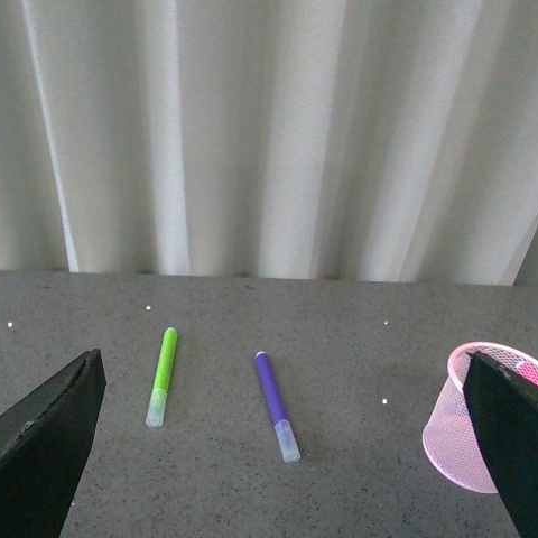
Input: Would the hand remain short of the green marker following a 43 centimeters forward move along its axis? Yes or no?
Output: No.
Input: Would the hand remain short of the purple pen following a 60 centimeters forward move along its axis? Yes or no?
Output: No.
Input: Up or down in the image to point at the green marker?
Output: Down.
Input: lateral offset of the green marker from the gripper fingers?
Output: 9.1 centimeters left.
